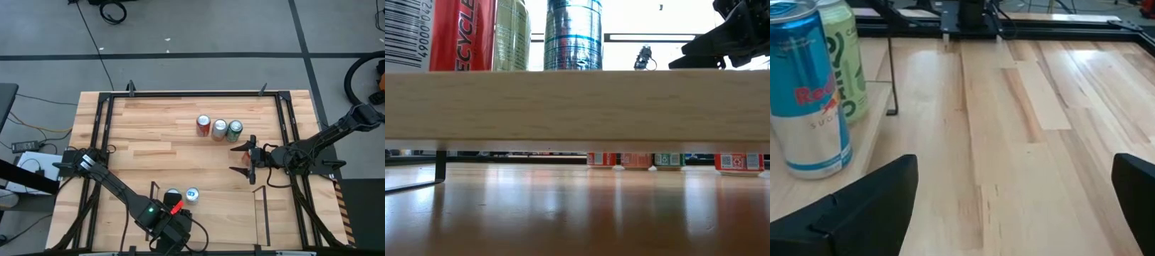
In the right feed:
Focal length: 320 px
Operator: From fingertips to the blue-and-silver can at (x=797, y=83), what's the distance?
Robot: 18 centimetres.
